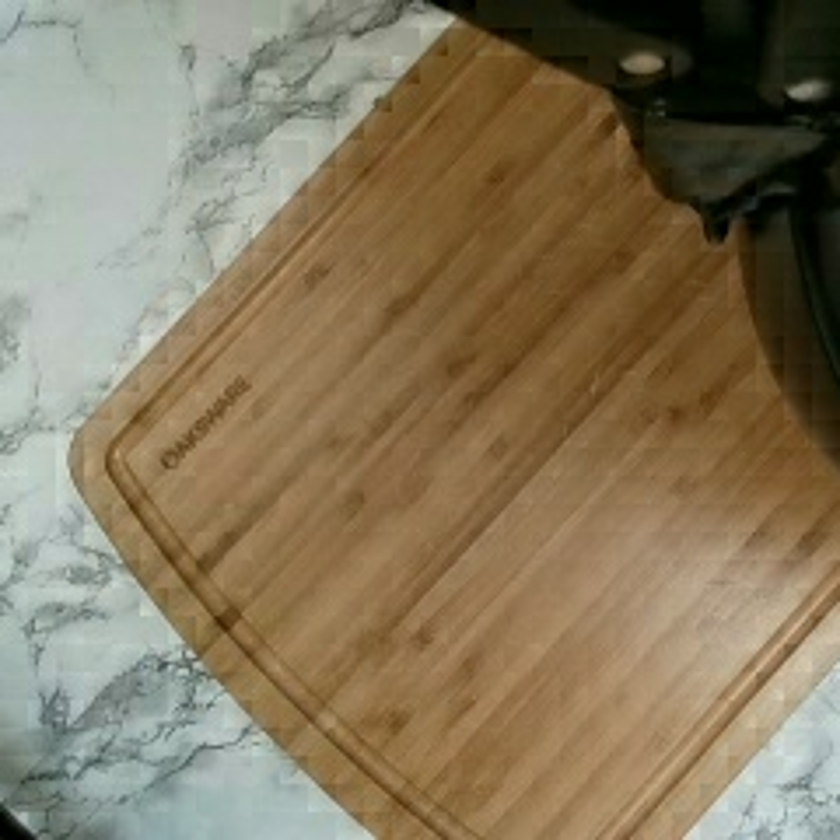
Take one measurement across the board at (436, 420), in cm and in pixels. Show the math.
Actual size ≈ 29.4 cm
Edges: (250, 250), (772, 726)
Size in pixels = √((772 − 250)² + (726 − 250)²) = 706 px
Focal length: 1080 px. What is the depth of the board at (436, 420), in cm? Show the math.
Depth = focal length × actual size / size in pixels = 1080 × 29.4 / 706 = 45.0 cm
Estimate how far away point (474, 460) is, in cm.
44.3
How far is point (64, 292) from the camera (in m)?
0.49
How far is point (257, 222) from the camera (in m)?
0.49
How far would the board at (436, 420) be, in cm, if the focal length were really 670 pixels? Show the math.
Depth = focal length × actual size / size in pixels = 670 × 29.4 / 706 = 27.9 cm
